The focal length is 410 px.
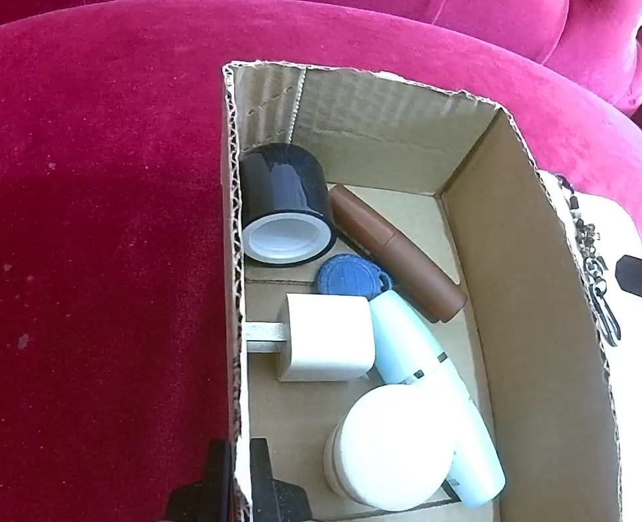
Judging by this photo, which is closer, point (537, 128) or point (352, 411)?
point (352, 411)

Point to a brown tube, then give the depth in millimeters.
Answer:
(395, 249), 166 millimeters

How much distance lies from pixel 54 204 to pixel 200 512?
6.15 inches

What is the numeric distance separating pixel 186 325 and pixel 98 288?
40 millimetres

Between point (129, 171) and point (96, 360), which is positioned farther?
point (129, 171)

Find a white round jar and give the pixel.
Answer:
(393,447)

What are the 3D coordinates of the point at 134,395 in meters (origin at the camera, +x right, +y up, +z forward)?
(-0.066, -0.047, 0.127)

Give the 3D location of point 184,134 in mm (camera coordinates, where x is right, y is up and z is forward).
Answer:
(-67, 68, 197)

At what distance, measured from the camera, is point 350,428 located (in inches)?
4.33

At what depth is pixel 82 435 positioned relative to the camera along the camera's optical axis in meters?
0.115

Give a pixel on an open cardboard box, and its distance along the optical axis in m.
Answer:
[551, 313], 0.137 m

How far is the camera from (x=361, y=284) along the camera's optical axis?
0.530ft

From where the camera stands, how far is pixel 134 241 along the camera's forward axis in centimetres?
15.8

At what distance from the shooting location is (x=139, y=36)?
0.802 feet

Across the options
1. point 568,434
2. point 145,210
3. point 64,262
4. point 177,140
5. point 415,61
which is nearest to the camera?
point 568,434

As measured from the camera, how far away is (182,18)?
0.878ft

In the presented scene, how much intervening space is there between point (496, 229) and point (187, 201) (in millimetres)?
138

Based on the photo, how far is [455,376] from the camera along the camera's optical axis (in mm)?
140

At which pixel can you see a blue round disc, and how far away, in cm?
[345, 274], 16.3 cm

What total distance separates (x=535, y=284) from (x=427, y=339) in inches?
2.02

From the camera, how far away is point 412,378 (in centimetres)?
13.7
